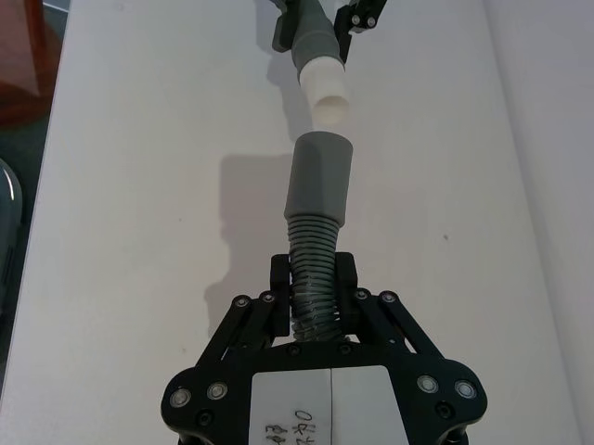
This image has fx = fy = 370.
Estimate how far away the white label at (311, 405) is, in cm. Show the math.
Actual size ~ 4.0 cm
Endpoints: (251, 405), (397, 405)
Size in pixels = 397 - 251 = 146 px
Distance = focal length * actual size / size in pixels = 370 * 4.0 / 146 = 10.1 cm
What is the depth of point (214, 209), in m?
0.233
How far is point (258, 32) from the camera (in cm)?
29.7
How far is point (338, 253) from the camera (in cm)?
17.0
